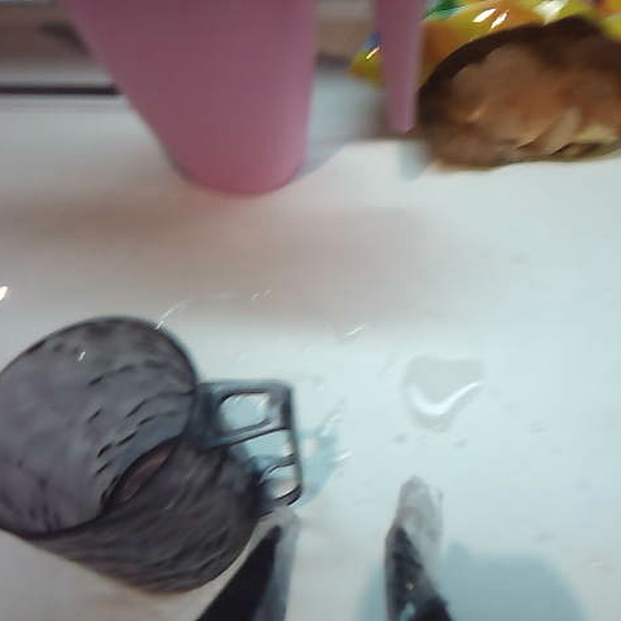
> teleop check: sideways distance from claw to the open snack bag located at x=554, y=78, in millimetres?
For the open snack bag located at x=554, y=78: 105 millimetres right.
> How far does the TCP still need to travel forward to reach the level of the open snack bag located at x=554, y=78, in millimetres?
Looks like 339 millimetres.
